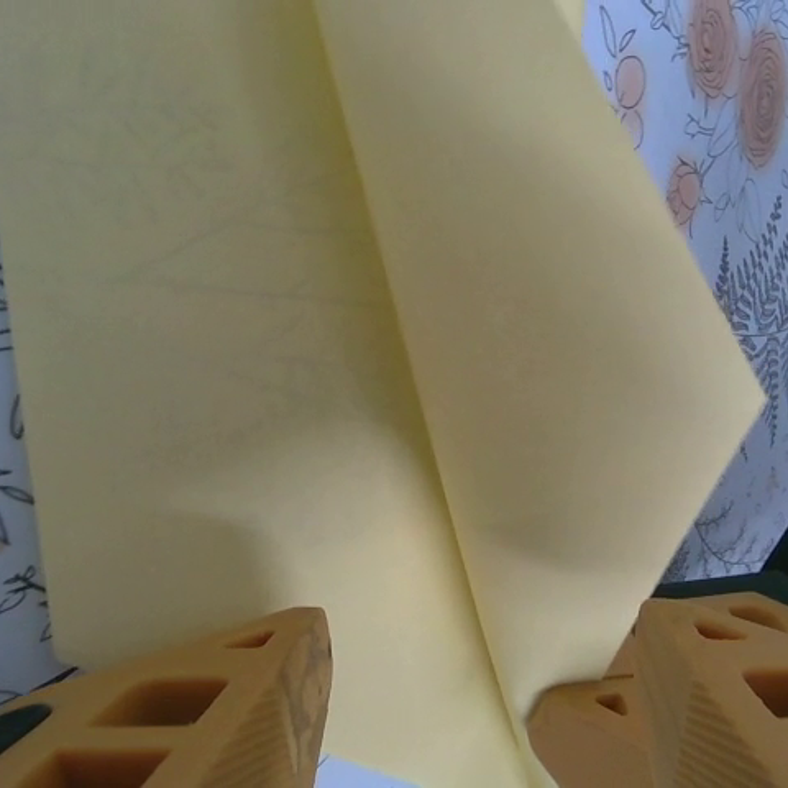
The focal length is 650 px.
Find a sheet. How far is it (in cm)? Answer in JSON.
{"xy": [363, 329], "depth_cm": 10.4}
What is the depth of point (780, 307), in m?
0.25
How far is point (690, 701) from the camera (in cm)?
7.2
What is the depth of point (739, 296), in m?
0.21
